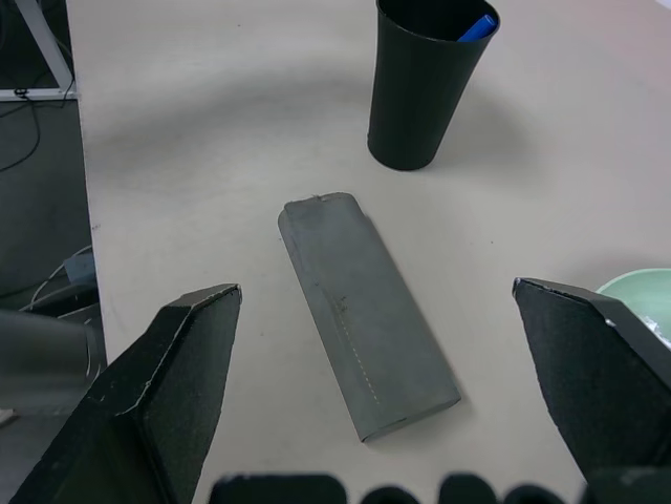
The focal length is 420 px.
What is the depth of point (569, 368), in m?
0.081
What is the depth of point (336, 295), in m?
0.243
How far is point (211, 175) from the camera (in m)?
0.322
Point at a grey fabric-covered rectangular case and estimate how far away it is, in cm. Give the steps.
Pixel: (363, 310)
Edges: (325, 194), (412, 421)
Size in the image = sqrt((412 - 325)^2 + (421 - 194)^2) = 243 px
Physical size ≈ 15.0 cm
Depth = focal length * physical size / size in the image = 420 * 15.0 / 243 = 25.9 cm
